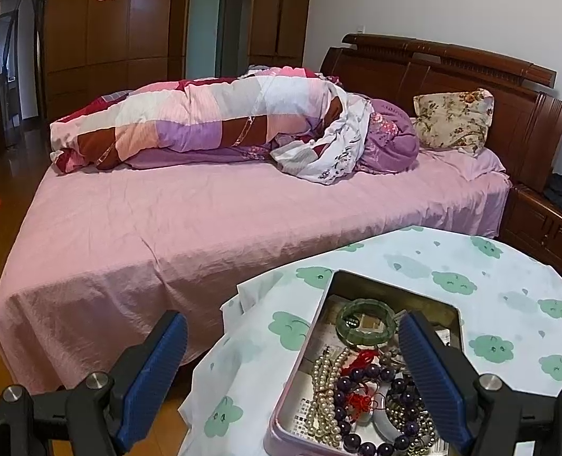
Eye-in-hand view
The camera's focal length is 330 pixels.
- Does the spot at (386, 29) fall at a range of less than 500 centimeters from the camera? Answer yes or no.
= yes
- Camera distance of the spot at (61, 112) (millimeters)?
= 2284
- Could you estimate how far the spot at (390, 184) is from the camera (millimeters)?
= 1063
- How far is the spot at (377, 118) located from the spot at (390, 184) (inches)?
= 11.3
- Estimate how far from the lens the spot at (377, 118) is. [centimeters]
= 115.7
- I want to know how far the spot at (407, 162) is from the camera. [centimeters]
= 117.0
